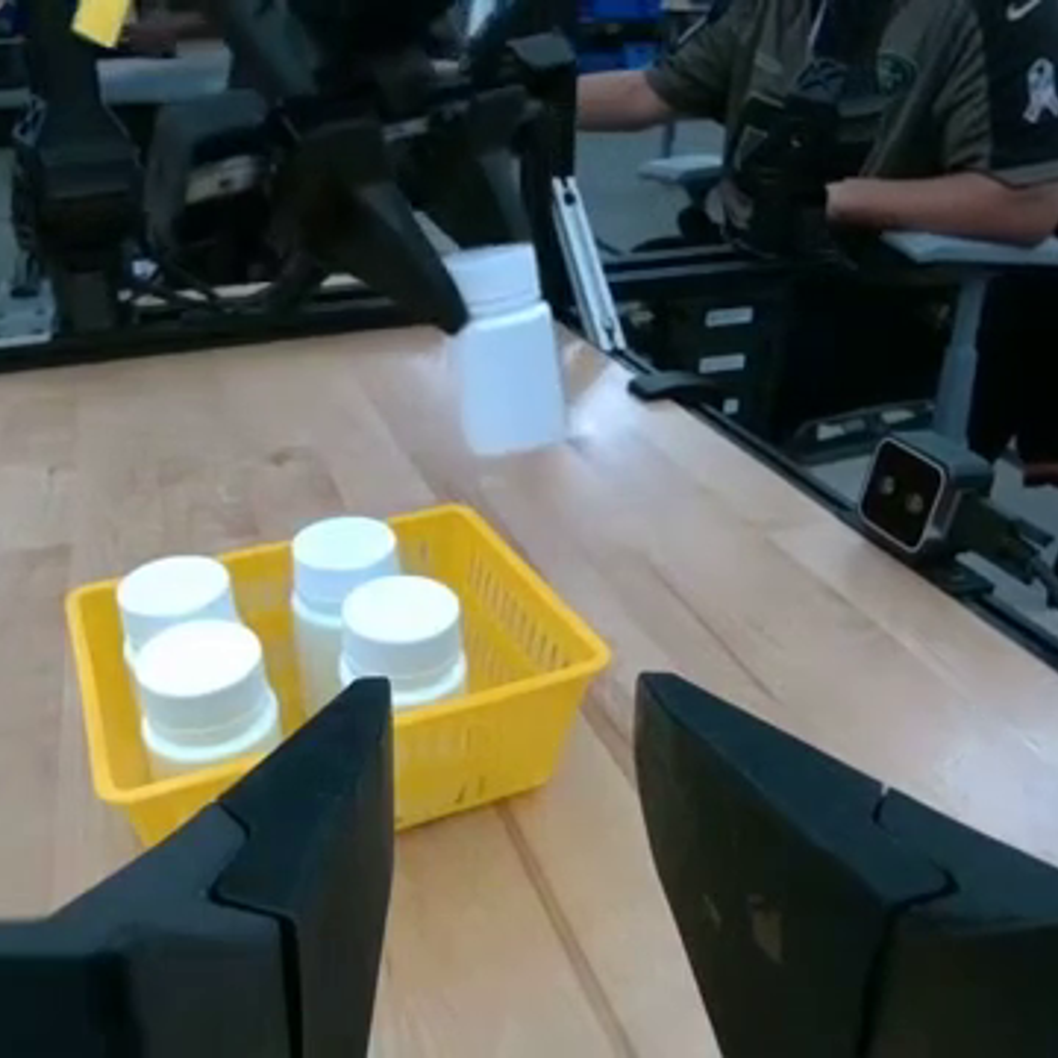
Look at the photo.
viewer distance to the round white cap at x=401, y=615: 27.9 centimetres.
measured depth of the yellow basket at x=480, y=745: 28.1 centimetres.
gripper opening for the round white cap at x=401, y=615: 3.3 centimetres.
